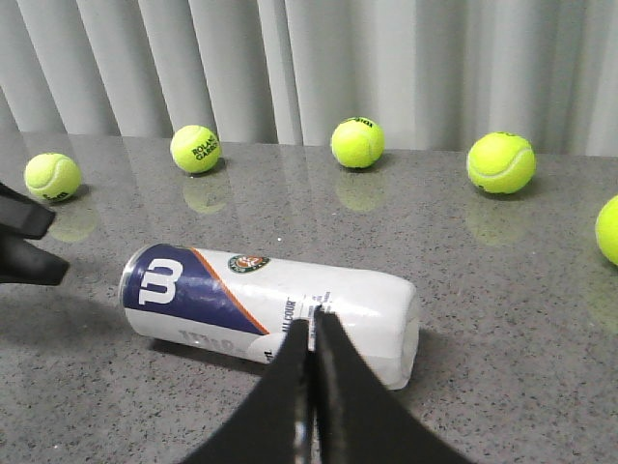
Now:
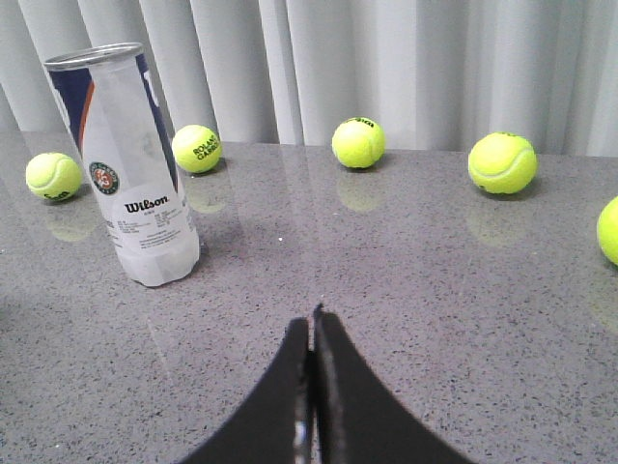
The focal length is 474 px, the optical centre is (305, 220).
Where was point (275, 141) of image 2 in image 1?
[274, 141]
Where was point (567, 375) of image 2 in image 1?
[565, 375]
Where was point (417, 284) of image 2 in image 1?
[416, 284]
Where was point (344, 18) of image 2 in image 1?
[342, 19]
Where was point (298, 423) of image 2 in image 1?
on the gripper
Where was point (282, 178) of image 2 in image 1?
[281, 178]
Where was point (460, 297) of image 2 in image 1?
[458, 297]
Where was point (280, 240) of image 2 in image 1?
[279, 240]
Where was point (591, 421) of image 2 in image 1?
[589, 421]
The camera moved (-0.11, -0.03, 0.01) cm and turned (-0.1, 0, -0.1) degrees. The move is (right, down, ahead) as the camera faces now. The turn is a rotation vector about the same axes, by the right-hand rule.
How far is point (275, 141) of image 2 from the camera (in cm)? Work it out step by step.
Match in image 1: (274, 141)
Lens distortion: small
With the camera's turn undone = (274, 141) rotated by (0.1, 0, 0.1) degrees = (274, 140)
Parallax in x = 274 - 275 = -1 px, too small to triangulate
Depth by eye ≈ 77.8 cm
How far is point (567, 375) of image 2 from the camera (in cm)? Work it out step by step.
Match in image 1: (565, 375)
Lens distortion: small
With the camera's turn undone = (565, 375) rotated by (0.1, 0, 0.1) degrees = (565, 375)
Parallax in x = 565 - 567 = -2 px, too small to triangulate
Depth by eye ≈ 30.8 cm
